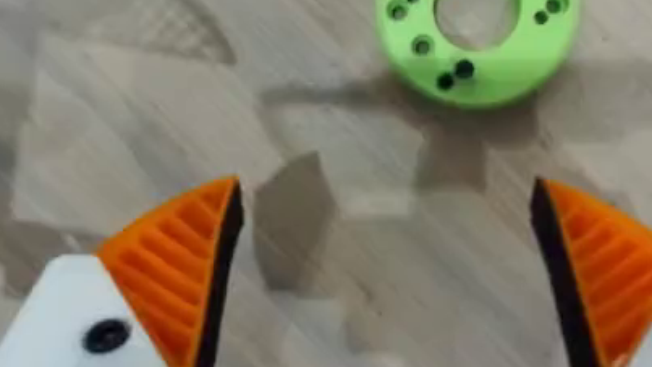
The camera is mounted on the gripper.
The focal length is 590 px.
<question>Looking at this photo, what's the depth of the surface at [381, 228]?</question>
<answer>11.4 inches.</answer>
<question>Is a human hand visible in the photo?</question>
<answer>No, none is visible.</answer>
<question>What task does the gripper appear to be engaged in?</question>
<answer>Possibly approaching a green ring-shaped part.</answer>
<question>How far would I have to move to get from the surface at [381, 228] to the surface at [345, 73] in a straight line?</question>
<answer>3.0 inches.</answer>
<question>Say how far the green round disc near [474, 8] is from the surface at [533, 126].</question>
<answer>2.4 inches.</answer>
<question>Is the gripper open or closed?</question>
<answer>The gripper is open, with a wide gap between its fingers.</answer>
